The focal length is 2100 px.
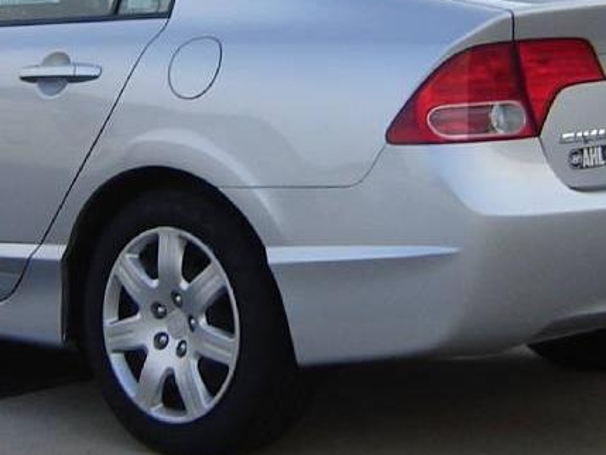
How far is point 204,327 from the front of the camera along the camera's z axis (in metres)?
5.25

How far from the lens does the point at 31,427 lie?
5.79 metres

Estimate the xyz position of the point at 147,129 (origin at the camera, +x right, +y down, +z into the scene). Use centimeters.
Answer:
(-39, -25, 530)

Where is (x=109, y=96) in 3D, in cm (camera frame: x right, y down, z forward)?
(-50, -34, 542)

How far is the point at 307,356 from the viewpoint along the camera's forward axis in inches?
199

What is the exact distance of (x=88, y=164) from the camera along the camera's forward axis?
17.9ft

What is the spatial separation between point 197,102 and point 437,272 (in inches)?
31.1

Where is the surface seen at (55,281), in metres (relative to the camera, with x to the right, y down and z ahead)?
(-0.66, 0.15, 5.59)

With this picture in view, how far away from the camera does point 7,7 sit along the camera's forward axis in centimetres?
586

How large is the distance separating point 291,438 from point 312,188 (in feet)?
3.00

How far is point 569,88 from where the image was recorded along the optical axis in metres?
4.98

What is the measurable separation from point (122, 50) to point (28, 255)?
2.07 feet

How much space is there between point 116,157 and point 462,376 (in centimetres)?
157

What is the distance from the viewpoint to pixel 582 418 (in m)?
5.86

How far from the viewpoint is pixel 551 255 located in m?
4.89

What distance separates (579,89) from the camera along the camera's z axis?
4995 mm

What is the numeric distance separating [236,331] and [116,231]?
473 mm

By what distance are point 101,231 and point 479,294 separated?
1183 millimetres
